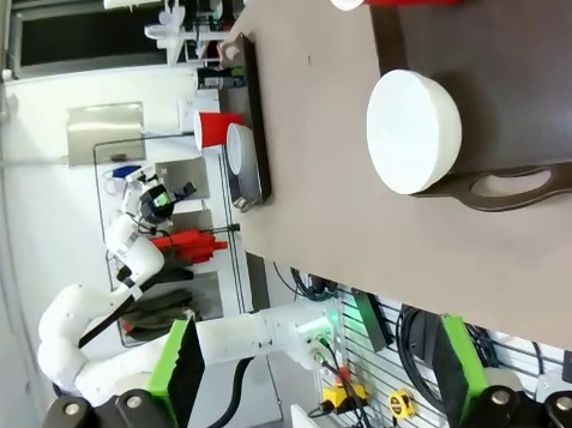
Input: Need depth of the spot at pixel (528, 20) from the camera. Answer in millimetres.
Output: 273 mm
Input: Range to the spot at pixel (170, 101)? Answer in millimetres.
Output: 4066 mm
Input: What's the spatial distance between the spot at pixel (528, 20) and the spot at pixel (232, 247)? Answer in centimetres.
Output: 417 cm
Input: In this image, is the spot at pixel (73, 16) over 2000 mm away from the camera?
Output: yes
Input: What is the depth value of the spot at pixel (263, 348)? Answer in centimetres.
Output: 100 cm
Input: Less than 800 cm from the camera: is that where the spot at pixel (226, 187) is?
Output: yes
